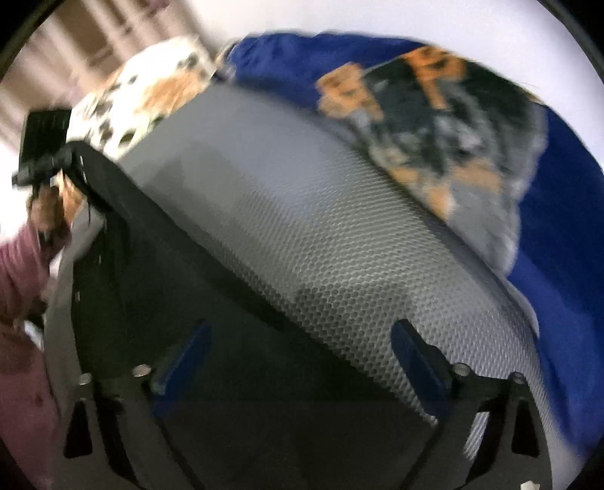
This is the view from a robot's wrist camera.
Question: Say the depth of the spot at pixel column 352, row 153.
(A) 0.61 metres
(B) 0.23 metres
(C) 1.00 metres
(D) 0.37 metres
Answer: B

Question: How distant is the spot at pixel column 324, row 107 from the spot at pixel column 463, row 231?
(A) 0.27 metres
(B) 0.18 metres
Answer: B

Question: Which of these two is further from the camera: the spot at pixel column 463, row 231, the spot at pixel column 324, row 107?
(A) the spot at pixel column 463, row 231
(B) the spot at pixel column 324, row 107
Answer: B

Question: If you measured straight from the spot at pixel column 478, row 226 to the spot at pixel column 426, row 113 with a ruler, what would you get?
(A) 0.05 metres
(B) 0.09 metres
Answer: B

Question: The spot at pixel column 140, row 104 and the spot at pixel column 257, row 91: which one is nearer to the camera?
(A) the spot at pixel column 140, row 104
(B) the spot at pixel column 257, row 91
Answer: B

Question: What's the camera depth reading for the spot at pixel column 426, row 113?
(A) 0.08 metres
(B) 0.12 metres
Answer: B

